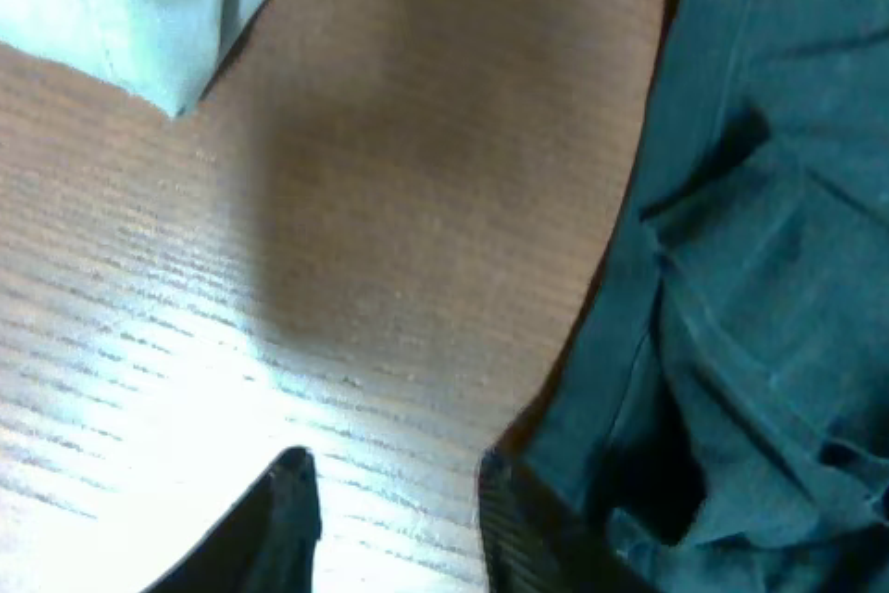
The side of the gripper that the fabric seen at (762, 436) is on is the right.
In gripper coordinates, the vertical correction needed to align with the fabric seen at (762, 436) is 5.0 centimetres down.
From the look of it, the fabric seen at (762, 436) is 17.5 centimetres from the camera.
